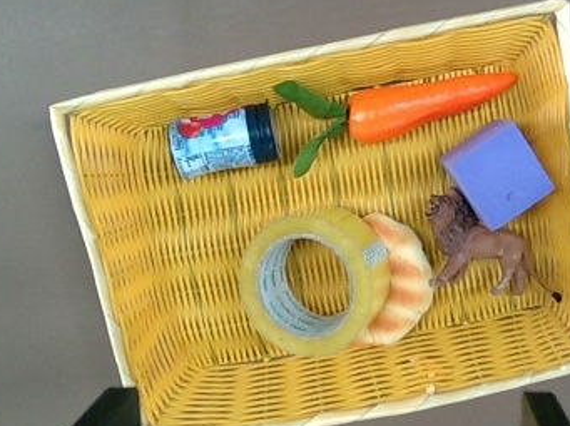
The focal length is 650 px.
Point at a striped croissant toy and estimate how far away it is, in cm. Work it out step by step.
Pixel: (410, 278)
Opposite edges: (392, 342), (401, 224)
Size in pixels = sqrt((401 - 392)**2 + (342 - 224)**2) = 118 px
Physical size ~ 9.8 cm
Distance from the camera = focal length * physical size / size in pixels = 650 * 9.8 / 118 = 54.0 cm
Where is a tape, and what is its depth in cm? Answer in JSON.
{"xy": [315, 341], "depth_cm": 49.8}
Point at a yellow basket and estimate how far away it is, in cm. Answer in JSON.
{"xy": [310, 60], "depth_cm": 47.8}
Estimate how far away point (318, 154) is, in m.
0.543
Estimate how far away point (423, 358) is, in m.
0.545
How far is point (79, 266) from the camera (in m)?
0.555
